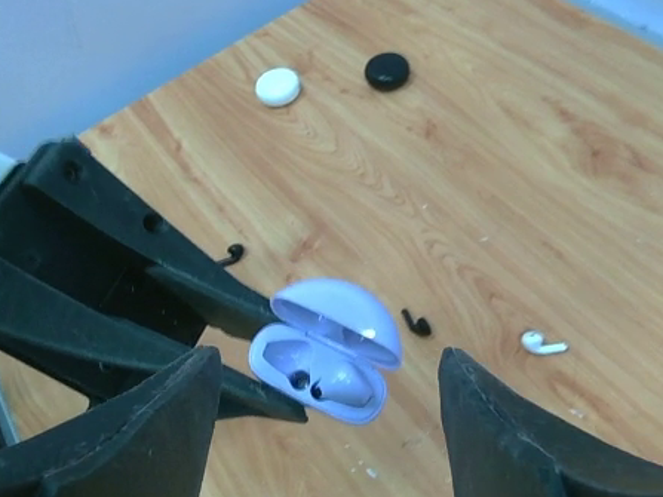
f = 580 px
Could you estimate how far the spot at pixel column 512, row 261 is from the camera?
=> about 478 millimetres
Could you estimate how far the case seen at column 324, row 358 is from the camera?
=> about 190 millimetres
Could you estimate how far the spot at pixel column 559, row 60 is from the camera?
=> about 609 millimetres
